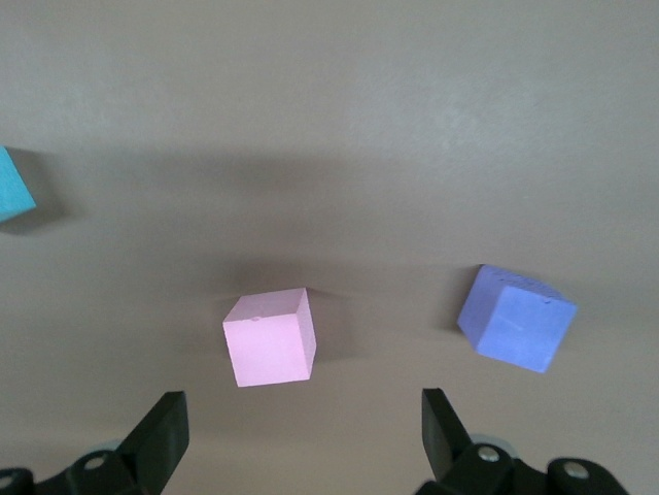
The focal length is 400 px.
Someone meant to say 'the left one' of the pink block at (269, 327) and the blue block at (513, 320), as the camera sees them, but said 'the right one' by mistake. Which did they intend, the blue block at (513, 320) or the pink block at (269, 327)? The pink block
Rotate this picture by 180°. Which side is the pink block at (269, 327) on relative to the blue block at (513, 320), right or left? Right
